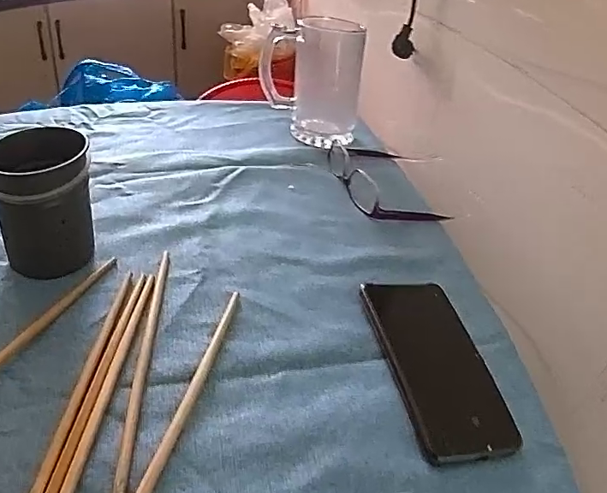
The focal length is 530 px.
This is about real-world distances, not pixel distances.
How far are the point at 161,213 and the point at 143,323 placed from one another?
146 millimetres

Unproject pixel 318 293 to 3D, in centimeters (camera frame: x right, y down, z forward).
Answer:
(1.1, 3.6, 41.3)

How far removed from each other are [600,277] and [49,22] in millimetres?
1506

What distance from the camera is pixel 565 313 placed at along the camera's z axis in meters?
0.52

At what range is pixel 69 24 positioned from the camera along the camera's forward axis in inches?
53.73

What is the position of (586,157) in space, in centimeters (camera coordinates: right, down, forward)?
(29.4, -10.1, 48.0)

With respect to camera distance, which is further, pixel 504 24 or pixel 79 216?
pixel 504 24

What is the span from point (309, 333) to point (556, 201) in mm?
337

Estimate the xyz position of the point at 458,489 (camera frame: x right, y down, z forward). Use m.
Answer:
(0.101, 0.139, 0.287)

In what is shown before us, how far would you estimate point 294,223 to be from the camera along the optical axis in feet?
1.61

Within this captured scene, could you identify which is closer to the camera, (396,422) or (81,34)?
(396,422)

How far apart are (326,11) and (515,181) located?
77.3cm

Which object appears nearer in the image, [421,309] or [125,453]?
[125,453]

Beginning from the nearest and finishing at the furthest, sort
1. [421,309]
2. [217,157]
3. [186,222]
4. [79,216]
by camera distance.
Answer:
[79,216], [421,309], [186,222], [217,157]

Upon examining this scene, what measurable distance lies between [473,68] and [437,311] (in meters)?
0.41

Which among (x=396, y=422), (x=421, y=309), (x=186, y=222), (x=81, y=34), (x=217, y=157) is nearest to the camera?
(x=396, y=422)

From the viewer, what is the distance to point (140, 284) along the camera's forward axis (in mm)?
386

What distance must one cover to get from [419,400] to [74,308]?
25.3 centimetres

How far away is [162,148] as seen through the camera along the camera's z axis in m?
0.59

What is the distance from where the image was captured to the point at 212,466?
273 mm

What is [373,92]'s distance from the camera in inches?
38.71

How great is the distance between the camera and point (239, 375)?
13.10 inches

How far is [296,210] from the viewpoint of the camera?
0.51 m
